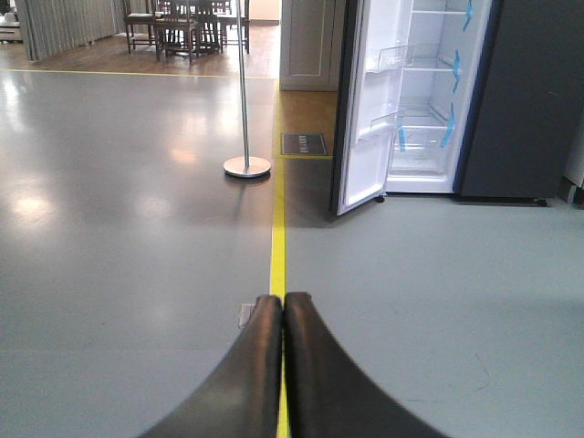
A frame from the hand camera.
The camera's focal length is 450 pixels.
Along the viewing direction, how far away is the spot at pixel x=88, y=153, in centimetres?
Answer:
Looks like 277.3 cm.
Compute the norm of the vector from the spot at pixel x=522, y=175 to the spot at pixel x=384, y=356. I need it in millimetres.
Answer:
It's about 1294 mm.
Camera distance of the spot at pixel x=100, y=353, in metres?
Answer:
The spot at pixel x=100, y=353 sits about 1.309 m away.
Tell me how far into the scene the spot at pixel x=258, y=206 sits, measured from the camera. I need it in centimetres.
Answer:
Approximately 229.0 cm.
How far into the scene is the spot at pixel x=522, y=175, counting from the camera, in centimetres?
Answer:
The spot at pixel x=522, y=175 sits about 217.0 cm away.
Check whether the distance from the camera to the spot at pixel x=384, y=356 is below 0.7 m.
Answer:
no
